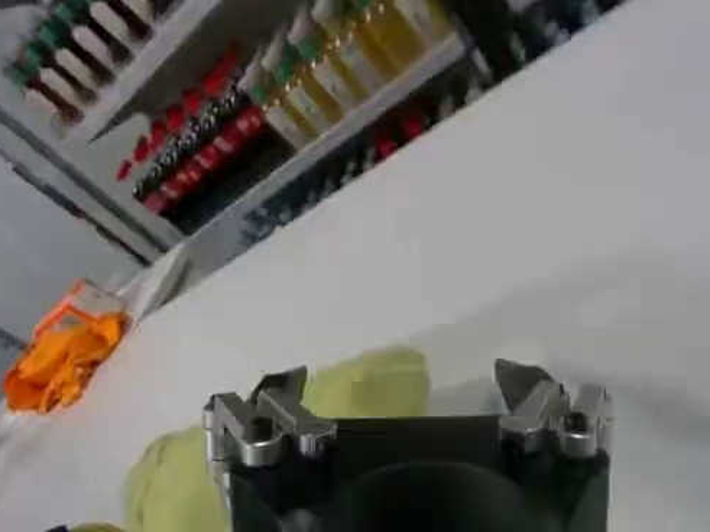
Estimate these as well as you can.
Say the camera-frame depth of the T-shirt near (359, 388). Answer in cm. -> 29.8 cm.
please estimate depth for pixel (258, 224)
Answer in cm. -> 146.1 cm.
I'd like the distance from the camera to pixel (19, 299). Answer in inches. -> 113.6 in.
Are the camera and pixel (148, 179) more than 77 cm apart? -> Yes.
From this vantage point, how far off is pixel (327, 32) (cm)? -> 95.5 cm.
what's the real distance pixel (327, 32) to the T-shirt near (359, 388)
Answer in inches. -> 33.4 in.
